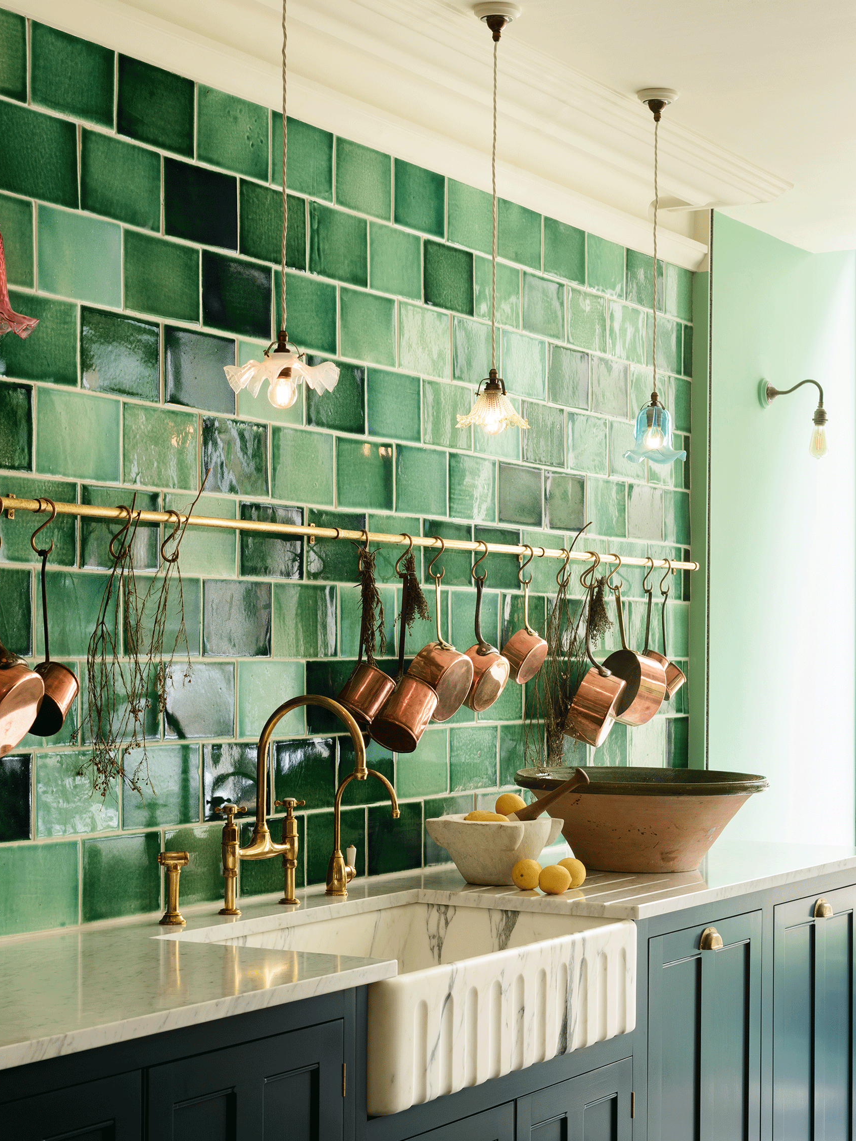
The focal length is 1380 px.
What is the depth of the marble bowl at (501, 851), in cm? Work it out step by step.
Opposite edges: (425, 822), (563, 826)
Physical size ≈ 28.0 cm
Size in the image = √((563 - 425)² + (826 - 822)²) = 138 px
Distance = focal length · physical size / size in the image = 1380 · 28.0 / 138 = 280.0 cm
